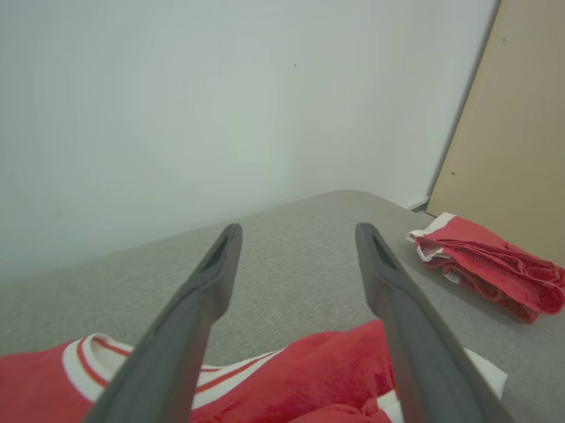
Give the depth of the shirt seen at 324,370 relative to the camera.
Estimated at 17 centimeters.
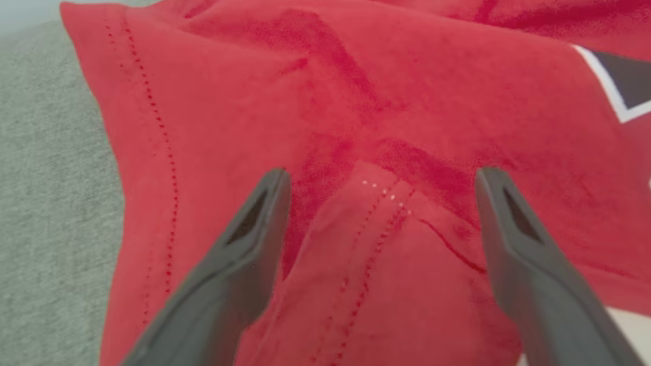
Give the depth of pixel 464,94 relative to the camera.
Estimated at 13 centimeters.
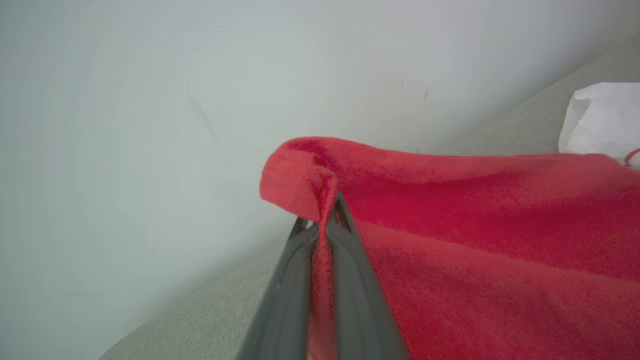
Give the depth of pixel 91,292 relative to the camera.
Estimated at 36 centimeters.
